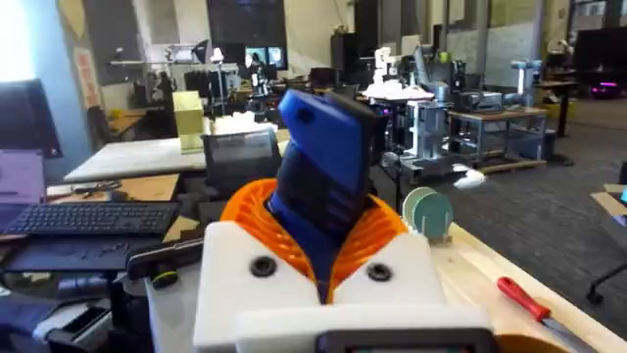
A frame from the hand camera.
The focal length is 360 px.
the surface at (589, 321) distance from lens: 24.6 inches
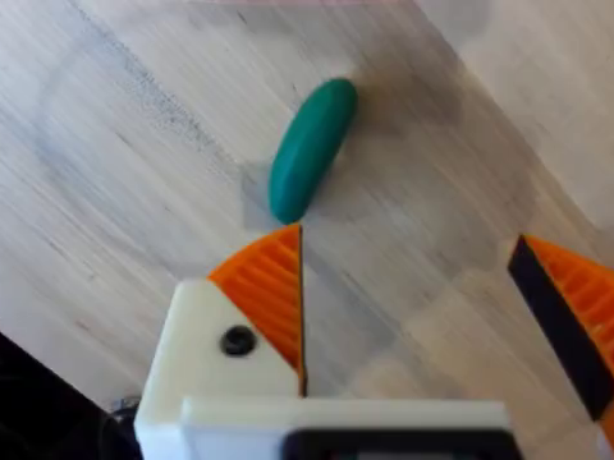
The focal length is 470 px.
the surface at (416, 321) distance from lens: 12.9 inches
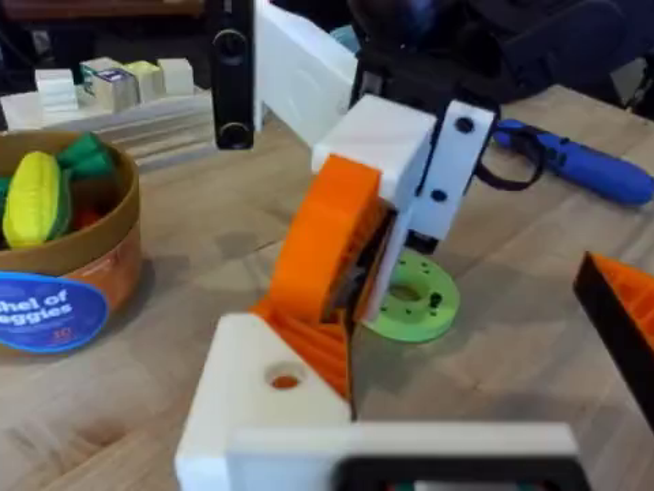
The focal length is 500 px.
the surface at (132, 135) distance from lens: 20.2 inches
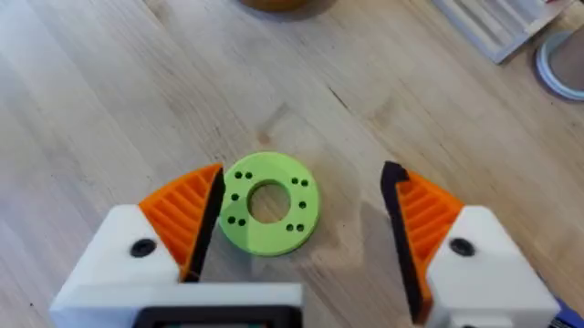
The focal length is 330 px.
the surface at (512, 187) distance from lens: 12.8 inches
